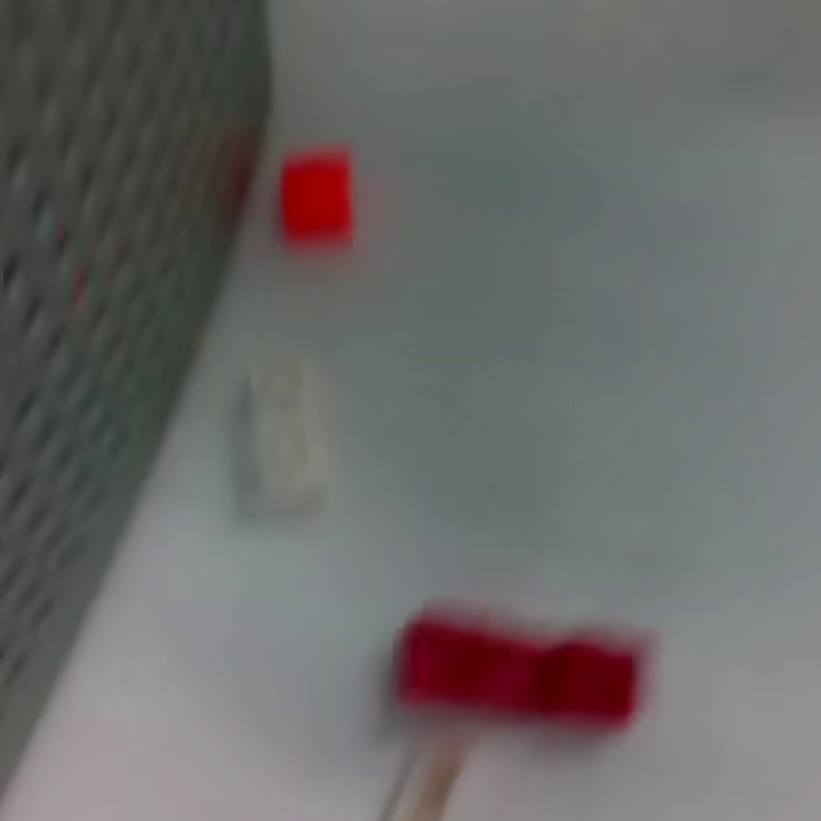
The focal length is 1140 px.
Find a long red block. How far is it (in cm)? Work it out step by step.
Pixel: (457, 662)
Endpoints: (400, 654), (641, 686)
Span in the image = sqrt((641 - 400)^2 + (686 - 654)^2) = 243 px
Real span ≈ 5.3 cm
Depth = focal length * real span / span in the image = 1140 * 5.3 / 243 = 24.9 cm
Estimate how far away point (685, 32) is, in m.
0.313
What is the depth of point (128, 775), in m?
0.239
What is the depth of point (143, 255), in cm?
20.1
